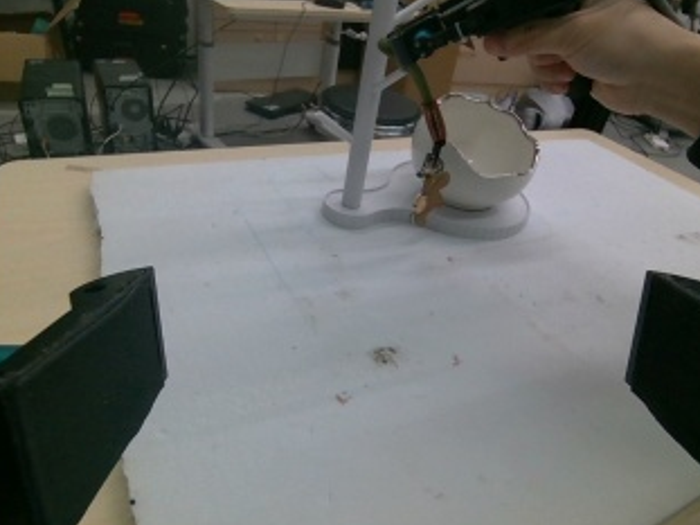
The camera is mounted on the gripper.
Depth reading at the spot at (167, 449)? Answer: 0.282 m
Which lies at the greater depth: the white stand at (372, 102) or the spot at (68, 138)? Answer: the spot at (68, 138)
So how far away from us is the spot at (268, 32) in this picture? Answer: 2.013 m
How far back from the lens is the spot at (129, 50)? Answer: 2.630 m
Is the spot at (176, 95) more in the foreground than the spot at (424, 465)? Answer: no
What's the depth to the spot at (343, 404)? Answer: 0.325 m
